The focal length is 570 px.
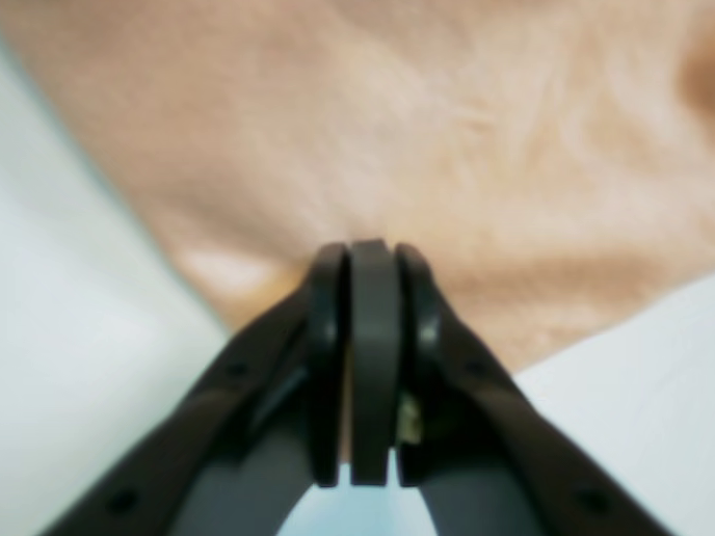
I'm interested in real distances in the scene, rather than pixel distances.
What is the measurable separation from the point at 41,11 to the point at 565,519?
11.9 cm

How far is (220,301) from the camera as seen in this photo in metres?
0.120

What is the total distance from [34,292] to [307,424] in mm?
71

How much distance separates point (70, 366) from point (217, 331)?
0.116 feet

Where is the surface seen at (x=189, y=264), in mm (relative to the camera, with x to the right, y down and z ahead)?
(-35, -1, 119)

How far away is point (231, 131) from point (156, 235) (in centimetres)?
2.7

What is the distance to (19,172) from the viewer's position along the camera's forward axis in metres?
0.116

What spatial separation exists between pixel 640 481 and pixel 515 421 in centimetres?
6.7

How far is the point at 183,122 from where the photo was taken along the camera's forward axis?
112mm

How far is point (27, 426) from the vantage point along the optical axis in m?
0.132

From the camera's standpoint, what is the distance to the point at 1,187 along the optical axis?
0.383ft

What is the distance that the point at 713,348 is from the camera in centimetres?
11.0

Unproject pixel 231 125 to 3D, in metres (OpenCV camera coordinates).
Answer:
(-0.024, -0.027, 0.112)

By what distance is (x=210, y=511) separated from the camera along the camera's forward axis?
0.218 feet

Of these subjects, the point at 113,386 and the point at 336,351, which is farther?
the point at 113,386

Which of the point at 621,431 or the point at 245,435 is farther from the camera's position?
the point at 621,431

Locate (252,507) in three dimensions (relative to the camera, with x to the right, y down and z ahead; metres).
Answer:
(-0.015, 0.035, 0.080)

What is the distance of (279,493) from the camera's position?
9.0cm

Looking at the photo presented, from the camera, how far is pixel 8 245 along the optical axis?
12.0 cm

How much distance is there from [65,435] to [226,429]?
0.080 m

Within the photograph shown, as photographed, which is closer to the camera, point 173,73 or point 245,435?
point 245,435
